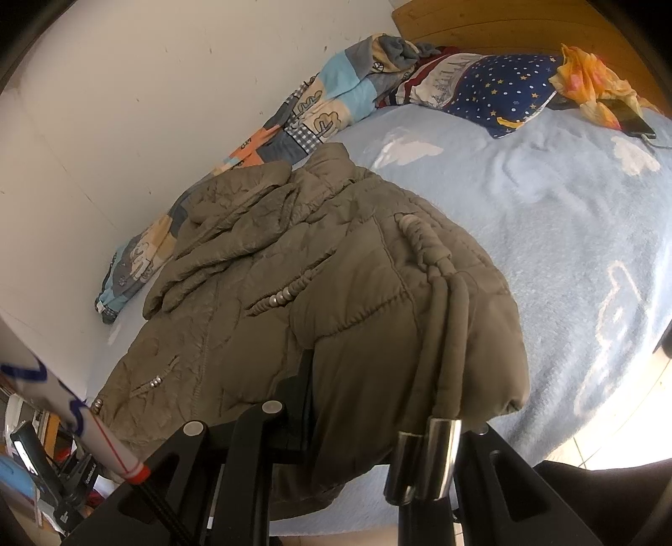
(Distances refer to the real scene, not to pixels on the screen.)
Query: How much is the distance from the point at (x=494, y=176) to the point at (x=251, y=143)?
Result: 32.0 inches
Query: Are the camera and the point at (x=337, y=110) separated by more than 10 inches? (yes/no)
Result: Yes
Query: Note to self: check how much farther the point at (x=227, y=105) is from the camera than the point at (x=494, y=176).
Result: 26.6 inches
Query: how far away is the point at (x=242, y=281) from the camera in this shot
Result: 12.2 inches
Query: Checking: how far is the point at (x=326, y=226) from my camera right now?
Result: 11.2 inches
